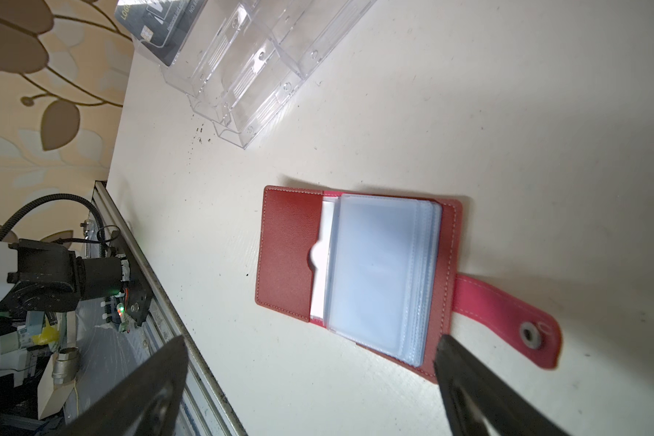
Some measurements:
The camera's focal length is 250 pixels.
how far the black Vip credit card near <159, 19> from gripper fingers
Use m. Around 0.288 metres
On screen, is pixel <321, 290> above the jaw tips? Yes
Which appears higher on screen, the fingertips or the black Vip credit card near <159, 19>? The black Vip credit card near <159, 19>
